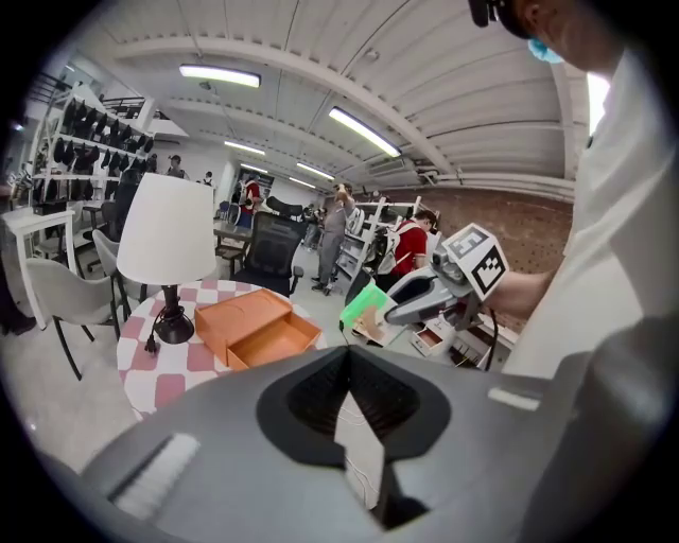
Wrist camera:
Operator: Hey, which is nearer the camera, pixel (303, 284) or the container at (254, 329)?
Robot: Looks like the container at (254, 329).
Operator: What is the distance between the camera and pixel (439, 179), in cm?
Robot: About 238.2 centimetres from the camera.
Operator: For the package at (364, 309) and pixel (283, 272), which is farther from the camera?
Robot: Pixel (283, 272) is further.
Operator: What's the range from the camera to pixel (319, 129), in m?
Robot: Depth: 2.628 metres.
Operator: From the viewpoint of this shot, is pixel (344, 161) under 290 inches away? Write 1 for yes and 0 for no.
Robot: 1
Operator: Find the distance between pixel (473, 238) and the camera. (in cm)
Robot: Its depth is about 19.0 centimetres.
